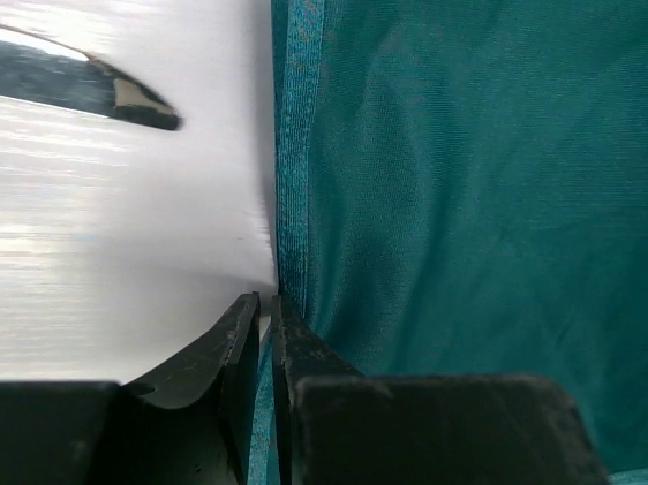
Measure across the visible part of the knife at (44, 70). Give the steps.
Real span ≈ 1.5 cm
Opposite edges: (38, 101), (51, 42)
Apparent span = √((51 - 38)² + (101 - 42)²) = 60 px
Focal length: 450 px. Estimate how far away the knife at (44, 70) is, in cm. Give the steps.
Depth = focal length · real span / apparent span = 450 · 1.5 / 60 = 11.2 cm
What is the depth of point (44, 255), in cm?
13.2
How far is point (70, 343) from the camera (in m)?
0.14
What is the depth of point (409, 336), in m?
0.17
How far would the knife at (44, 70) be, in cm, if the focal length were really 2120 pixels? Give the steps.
Depth = focal length · real span / apparent span = 2120 · 1.5 / 60 = 53.0 cm
